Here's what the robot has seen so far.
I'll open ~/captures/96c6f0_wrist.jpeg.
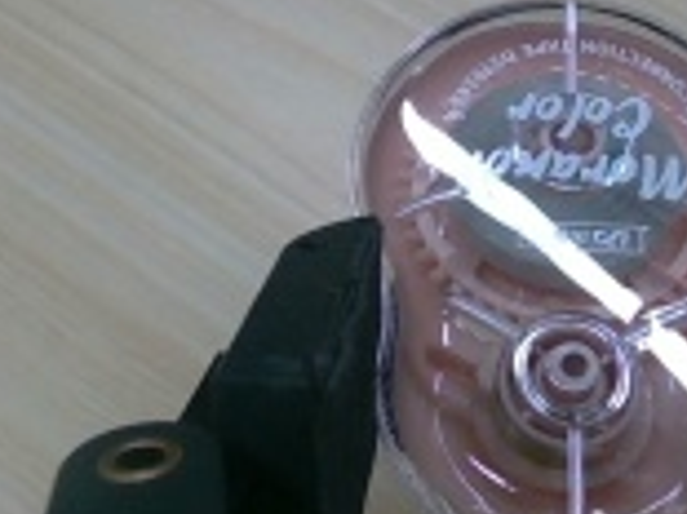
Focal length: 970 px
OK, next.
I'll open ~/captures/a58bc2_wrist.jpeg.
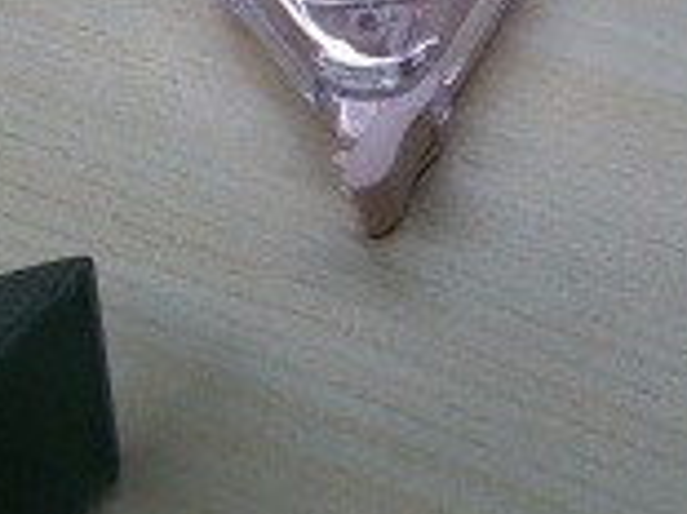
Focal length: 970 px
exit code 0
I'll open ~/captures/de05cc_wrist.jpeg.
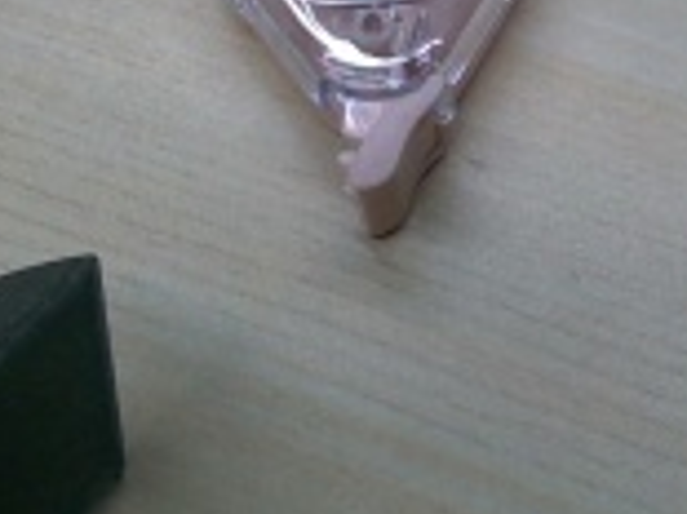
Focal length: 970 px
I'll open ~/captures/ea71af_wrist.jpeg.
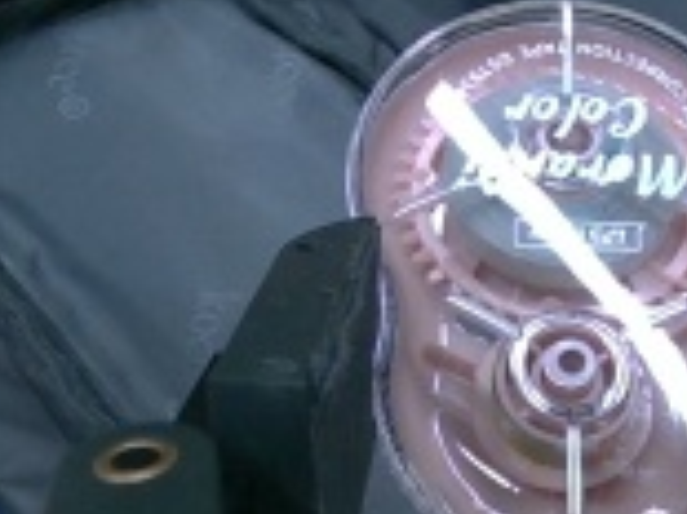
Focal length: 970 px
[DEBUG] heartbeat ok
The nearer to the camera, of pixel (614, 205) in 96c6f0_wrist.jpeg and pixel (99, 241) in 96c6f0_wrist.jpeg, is pixel (614, 205) in 96c6f0_wrist.jpeg.
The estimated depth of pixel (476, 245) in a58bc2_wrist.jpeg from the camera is 0.110 metres.
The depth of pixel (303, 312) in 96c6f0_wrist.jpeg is 0.079 metres.
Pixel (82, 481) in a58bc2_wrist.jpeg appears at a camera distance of 0.084 metres.
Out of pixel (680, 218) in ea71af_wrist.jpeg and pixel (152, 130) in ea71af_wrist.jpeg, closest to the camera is pixel (680, 218) in ea71af_wrist.jpeg.
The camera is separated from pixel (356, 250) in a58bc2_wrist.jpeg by 0.111 metres.
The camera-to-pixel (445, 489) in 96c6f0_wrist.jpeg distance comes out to 0.085 metres.
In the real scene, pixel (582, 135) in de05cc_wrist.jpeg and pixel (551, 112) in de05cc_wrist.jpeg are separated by 0.005 metres, point to point.
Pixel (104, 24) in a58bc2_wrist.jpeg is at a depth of 0.129 metres.
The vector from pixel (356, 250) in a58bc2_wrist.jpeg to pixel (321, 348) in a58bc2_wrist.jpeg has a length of 0.012 metres.
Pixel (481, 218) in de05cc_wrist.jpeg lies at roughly 0.111 metres from the camera.
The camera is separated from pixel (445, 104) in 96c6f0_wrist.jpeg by 0.099 metres.
